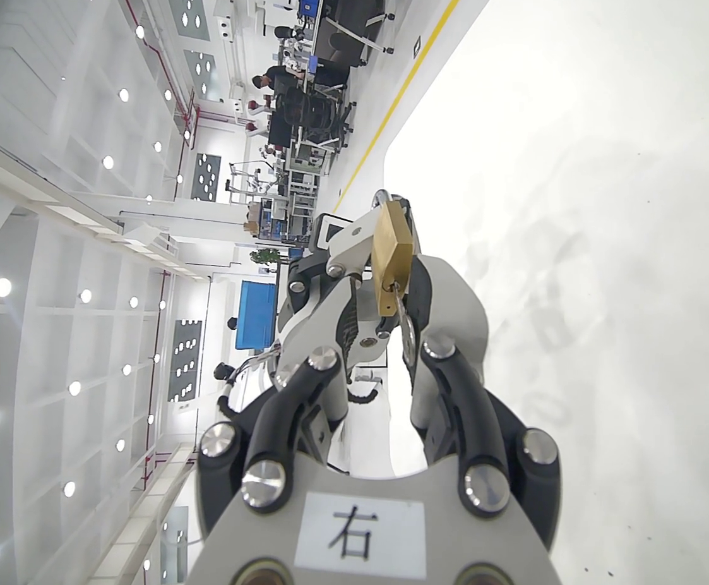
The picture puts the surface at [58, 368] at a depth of 405.3 centimeters.
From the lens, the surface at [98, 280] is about 479.5 centimeters away.
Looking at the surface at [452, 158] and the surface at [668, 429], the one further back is the surface at [452, 158].
